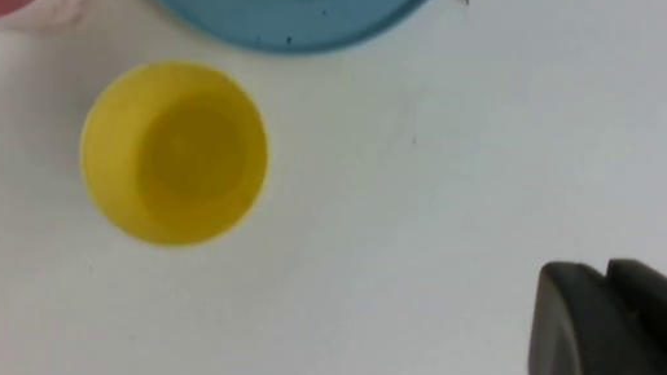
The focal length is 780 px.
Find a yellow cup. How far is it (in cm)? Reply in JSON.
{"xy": [174, 150], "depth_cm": 40.7}
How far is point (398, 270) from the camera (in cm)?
40.6
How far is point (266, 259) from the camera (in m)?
0.407
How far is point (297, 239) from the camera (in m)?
0.408
